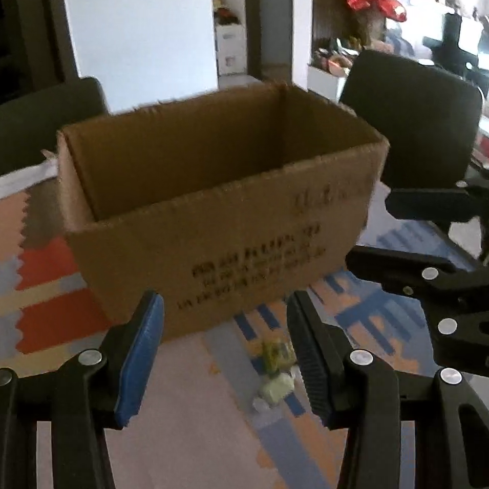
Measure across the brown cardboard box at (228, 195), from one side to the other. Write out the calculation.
True size ≈ 20.1 cm
Opposite edges: (206, 94), (252, 306)
Size in the image = √((252 - 206)² + (306 - 94)²) = 217 px
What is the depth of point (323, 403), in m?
0.069
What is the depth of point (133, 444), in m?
0.188
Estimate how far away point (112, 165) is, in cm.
28.5
